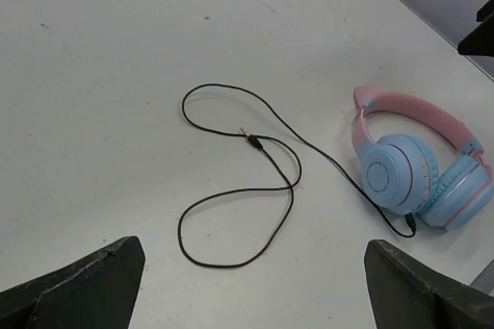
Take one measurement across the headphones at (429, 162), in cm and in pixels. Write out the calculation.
True size ≈ 16.1 cm
Edge pixels: (352, 138), (492, 183)
Size in the image = √((492 − 352)² + (183 − 138)²) = 147 px
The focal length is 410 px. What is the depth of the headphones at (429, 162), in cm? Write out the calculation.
Distance = focal length × true size / size in the image = 410 × 16.1 / 147 = 44.9 cm
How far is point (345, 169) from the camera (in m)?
0.489
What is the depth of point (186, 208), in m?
0.404
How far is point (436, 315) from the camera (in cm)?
8.8
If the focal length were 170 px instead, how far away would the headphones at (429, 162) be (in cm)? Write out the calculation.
Distance = focal length × true size / size in the image = 170 × 16.1 / 147 = 18.6 cm
